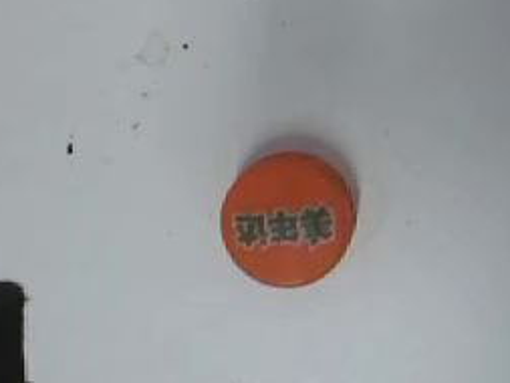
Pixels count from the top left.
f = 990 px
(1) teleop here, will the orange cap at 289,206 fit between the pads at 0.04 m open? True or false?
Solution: true
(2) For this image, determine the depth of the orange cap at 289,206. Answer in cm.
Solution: 21.2 cm
